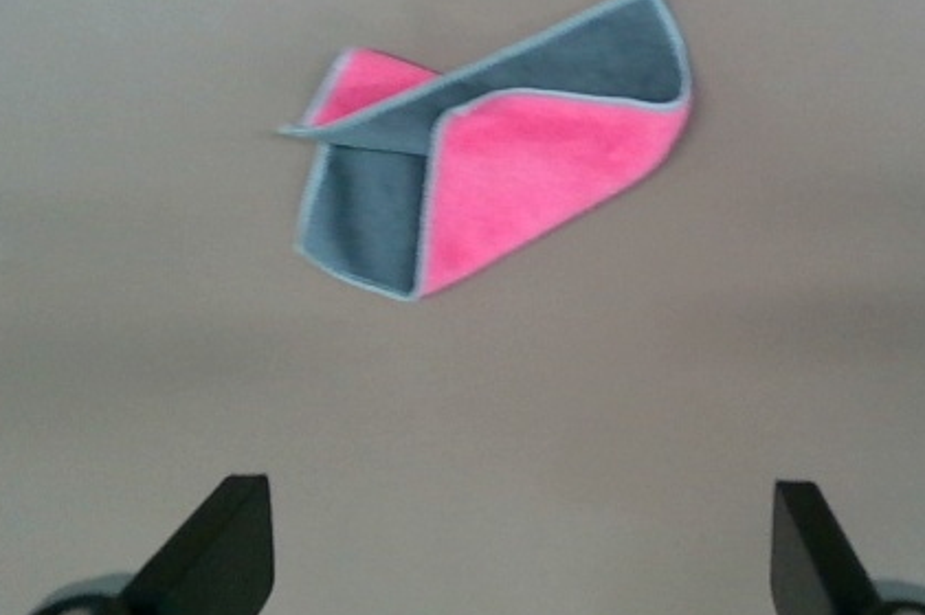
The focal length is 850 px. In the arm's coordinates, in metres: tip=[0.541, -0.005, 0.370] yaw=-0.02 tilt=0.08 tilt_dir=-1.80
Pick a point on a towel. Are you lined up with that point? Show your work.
Towel: at (442, 170)
Going straight down, the gripper lands at: (573, 176)
Gap right in the picture: about -0.078 m
Gap up in the picture: about 0.004 m
Picture right, in the arm's axes = (cos(yaw), sin(yaw)) = (cos(-0.02), sin(-0.02)) = (1.000, -0.020)
Picture up, in the arm's axes = (-sin(yaw), cos(yaw)) = (0.020, 1.000)
Move = gap right * picture right + gap up * picture up = -0.078 * (1.000, -0.020) + 0.004 * (0.020, 1.000) = (-0.078, 0.006) m
New position = tip + move = (0.541, -0.005) + (-0.078, 0.006) = (0.463, 0.001) m
Distance to move = sqrt((-0.078)^2 + 0.006^2) = 0.078 m
Lined up (within 0.02 m)? 0.078 >= 0.02, so no
